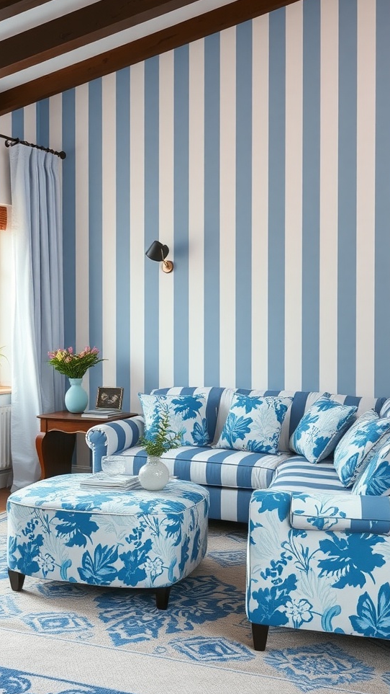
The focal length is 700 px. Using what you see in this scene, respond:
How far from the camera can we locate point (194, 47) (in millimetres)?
5069

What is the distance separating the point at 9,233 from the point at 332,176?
2.50 m

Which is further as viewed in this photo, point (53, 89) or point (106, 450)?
point (53, 89)

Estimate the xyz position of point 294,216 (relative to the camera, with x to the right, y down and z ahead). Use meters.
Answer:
(0.68, -0.89, 4.78)

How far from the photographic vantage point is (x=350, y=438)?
11.4ft

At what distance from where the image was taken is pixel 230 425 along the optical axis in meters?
4.43

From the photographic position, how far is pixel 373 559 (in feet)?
8.09

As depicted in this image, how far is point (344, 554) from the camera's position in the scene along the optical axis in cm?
249

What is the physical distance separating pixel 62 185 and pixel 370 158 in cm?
246

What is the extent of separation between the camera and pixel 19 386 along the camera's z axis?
520 centimetres

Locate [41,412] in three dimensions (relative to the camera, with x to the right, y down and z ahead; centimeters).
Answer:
(-117, 50, 530)

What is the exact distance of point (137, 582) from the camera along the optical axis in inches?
115

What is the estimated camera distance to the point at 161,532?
2.94 meters

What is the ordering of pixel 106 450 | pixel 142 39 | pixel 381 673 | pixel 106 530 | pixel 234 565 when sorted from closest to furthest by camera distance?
pixel 381 673 → pixel 106 530 → pixel 234 565 → pixel 106 450 → pixel 142 39

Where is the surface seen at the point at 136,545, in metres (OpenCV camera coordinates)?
(-0.25, 0.84, 2.93)

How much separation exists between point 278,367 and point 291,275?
634 millimetres

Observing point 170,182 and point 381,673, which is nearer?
point 381,673

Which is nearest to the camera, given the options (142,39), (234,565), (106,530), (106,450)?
(106,530)

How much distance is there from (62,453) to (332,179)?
2.83 meters

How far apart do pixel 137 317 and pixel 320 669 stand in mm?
3298

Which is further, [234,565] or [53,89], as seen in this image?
[53,89]

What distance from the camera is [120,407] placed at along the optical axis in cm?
521

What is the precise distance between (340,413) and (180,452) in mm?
1003
